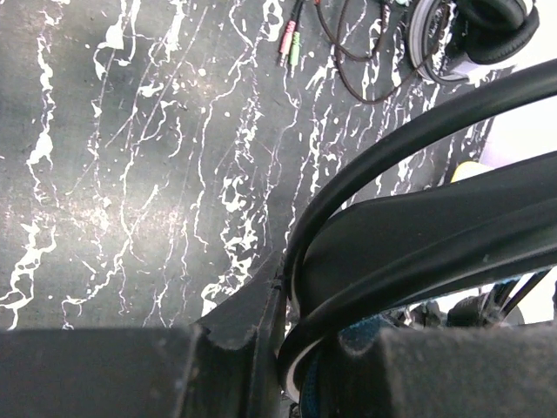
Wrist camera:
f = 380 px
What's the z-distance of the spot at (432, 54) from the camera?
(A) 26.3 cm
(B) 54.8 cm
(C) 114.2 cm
B
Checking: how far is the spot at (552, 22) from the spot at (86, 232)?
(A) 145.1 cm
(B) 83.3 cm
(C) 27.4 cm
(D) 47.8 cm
B
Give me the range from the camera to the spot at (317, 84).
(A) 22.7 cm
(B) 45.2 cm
B
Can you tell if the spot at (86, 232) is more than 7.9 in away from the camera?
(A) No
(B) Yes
B
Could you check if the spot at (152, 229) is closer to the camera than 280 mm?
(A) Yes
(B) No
B
